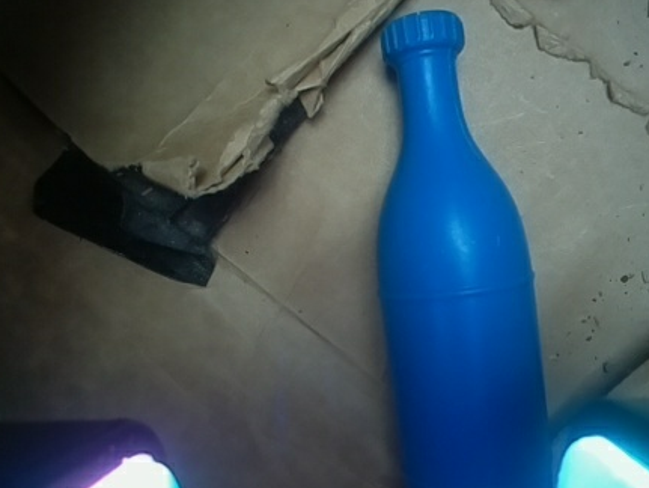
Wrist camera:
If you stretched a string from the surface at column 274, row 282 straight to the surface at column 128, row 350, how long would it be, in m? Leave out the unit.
0.043

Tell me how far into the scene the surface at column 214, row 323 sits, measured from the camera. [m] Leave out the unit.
0.131

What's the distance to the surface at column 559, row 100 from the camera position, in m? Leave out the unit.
0.115

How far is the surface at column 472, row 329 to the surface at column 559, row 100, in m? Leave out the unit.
0.060

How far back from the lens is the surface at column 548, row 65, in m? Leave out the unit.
0.115

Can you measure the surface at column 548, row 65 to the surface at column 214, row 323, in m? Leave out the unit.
0.104

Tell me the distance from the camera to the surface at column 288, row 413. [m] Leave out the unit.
0.130

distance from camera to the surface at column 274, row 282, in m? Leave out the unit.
0.130

